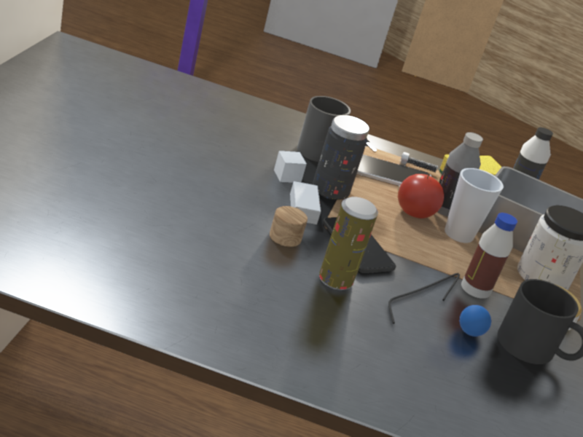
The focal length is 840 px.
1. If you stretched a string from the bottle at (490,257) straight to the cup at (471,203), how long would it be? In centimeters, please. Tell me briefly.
Just about 15 centimeters.
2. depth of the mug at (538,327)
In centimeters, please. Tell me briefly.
Approximately 116 centimeters.
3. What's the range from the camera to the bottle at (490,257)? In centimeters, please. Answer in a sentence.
I'd estimate 126 centimeters.
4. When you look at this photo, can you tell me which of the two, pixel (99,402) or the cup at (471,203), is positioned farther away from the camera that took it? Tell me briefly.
Looks like pixel (99,402).
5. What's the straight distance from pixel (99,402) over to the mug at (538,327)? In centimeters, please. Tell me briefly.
Around 119 centimeters.
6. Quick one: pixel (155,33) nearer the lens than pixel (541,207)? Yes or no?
no
